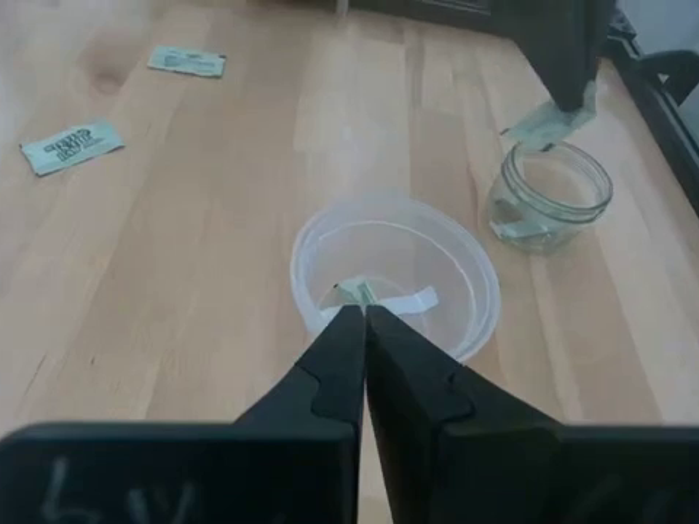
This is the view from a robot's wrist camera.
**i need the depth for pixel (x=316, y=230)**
9.9 in.

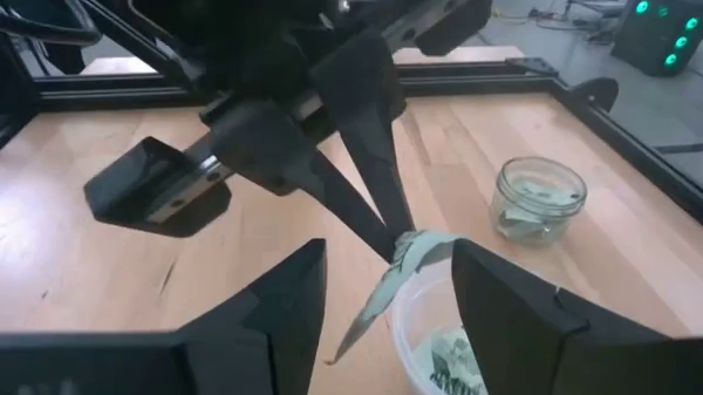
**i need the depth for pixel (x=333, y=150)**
17.4 in.

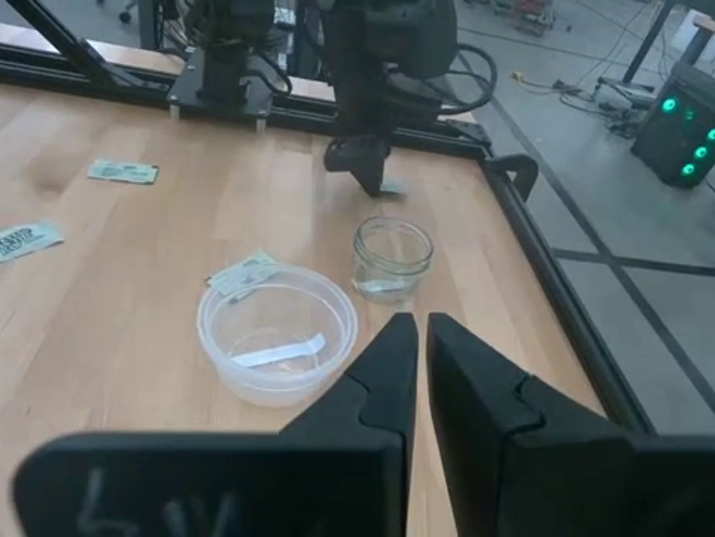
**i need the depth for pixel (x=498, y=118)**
128.9 in.

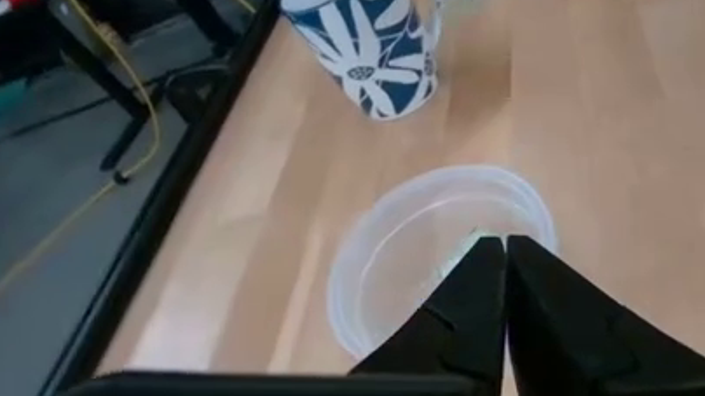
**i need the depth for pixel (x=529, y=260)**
3.6 in.

